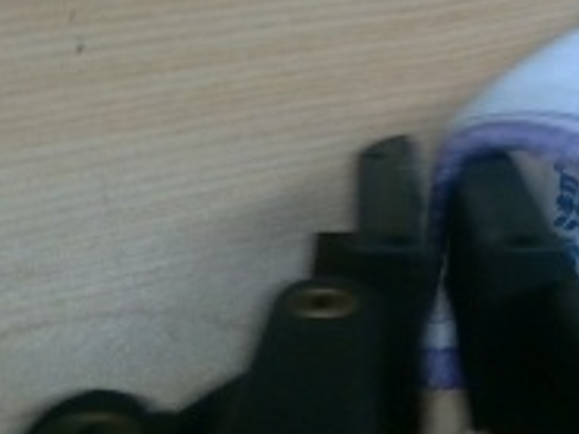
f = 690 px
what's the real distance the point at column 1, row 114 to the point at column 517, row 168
~3.9 inches
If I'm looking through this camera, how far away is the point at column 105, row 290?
Maybe 4.9 inches.
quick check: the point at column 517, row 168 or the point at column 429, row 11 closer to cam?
Looks like the point at column 517, row 168.
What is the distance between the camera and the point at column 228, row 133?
It's about 5.4 inches away.
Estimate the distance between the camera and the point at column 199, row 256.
It's 5.0 inches away.
